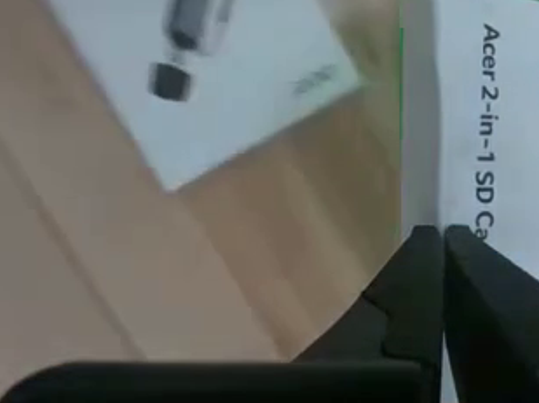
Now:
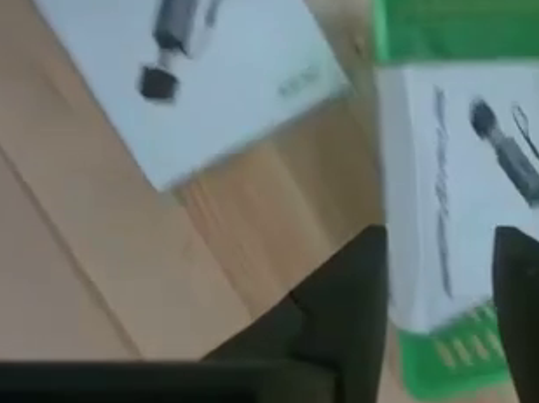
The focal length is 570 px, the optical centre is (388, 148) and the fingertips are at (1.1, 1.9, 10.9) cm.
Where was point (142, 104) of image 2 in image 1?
[153, 103]
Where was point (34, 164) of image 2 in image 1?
[39, 166]
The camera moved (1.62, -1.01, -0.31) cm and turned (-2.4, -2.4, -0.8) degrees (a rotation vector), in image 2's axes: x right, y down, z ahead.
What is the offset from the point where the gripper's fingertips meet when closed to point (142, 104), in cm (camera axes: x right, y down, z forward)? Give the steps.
Match in image 1: (153, 103)
Lens distortion: small
Without the rotation = (153, 103) rotated by (2.4, 2.4, 0.8) degrees = (180, 77)
Parallax in x = 180 - 142 = 38 px
Pixels from centre = 180 - 388 = -208 px
Depth = (focal length * move right - pixels from centre * move ahead) / parallax = (570 * 1.62 - (-208) * (-0.31)) / 38 = (923.4 - 64.48) / 38 = 858.92 / 38 = 22.6 cm
Right of the camera ≈ -9.9 cm
Down from the camera ≈ -1.8 cm
From the fingertips = (right, down, depth) - fingertips = (-9.9, -1.8, 22.6) - (1.1, 1.9, 10.9) = (-11.0, -3.7, 11.7) cm
Between the fingers? no
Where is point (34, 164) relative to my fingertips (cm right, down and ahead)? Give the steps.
Match in image 1: (39, 166)
Lens distortion: small
Without the rotation = (39, 166) rotated by (2.4, 2.4, 0.8) degrees = (71, 137)
Parallax in x = 71 - 34 = 37 px
Pixels from centre = 71 - 388 = -317 px
Depth = (focal length * move right - pixels from centre * move ahead) / parallax = (570 * 1.62 - (-317) * (-0.31)) / 37 = (923.4 - 98.27) / 37 = 825.13 / 37 = 22.3 cm
Right of the camera ≈ -14.0 cm
Down from the camera ≈ 0.6 cm
From the fingertips = (right, down, depth) - fingertips = (-14.0, 0.6, 22.3) - (1.1, 1.9, 10.9) = (-15.1, -1.3, 11.4) cm
Between the fingers? no
